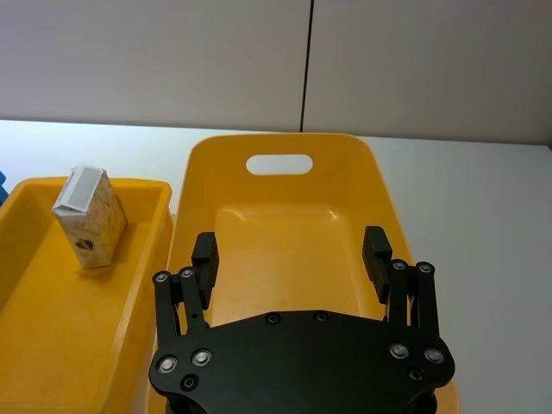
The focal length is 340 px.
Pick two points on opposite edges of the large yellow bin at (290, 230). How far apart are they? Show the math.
Real span ≈ 21.2 cm
Edges: (175, 232), (398, 223)
Apparent span = sqrt((398 - 175)^2 + (232 - 223)^2) = 223 px
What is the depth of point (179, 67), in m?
0.508
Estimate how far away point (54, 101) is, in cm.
55.9
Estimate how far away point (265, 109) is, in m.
0.560
